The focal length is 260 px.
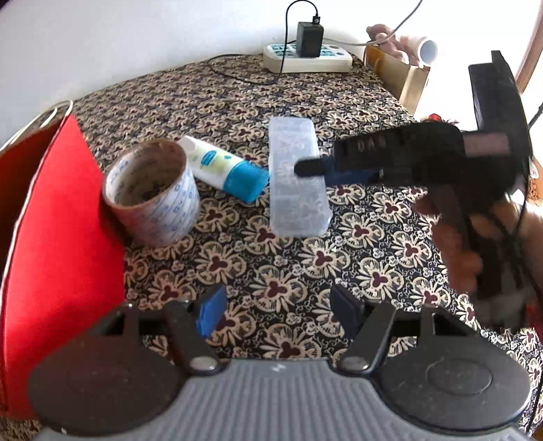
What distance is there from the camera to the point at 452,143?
4.13 inches

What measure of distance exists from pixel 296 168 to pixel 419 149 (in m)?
0.102

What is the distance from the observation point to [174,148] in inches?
8.36

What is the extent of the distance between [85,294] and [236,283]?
11.7 centimetres

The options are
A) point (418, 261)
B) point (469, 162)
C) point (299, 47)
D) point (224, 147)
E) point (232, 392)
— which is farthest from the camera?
point (299, 47)

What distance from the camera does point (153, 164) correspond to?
0.234m

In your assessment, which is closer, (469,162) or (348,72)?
(469,162)

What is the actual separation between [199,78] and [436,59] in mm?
496

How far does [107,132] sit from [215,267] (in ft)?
0.969

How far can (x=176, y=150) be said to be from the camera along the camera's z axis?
0.213 meters

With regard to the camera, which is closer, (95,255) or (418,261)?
(95,255)

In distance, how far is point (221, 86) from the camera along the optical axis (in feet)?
1.258

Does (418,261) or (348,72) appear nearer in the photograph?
(418,261)

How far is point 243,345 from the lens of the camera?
17.2 cm

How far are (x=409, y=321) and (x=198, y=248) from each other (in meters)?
0.180

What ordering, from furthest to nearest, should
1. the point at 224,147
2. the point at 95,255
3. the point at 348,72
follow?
the point at 348,72, the point at 224,147, the point at 95,255

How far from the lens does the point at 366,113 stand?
1.137 feet

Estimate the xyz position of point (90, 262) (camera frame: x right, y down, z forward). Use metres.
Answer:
(-0.126, 0.028, 0.145)

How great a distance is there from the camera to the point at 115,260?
0.618 feet

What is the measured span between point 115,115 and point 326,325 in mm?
432

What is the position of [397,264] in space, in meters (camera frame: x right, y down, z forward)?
(0.113, 0.040, 0.211)

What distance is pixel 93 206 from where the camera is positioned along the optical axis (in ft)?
0.541

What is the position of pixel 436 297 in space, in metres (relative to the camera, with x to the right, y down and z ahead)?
(0.148, 0.069, 0.191)
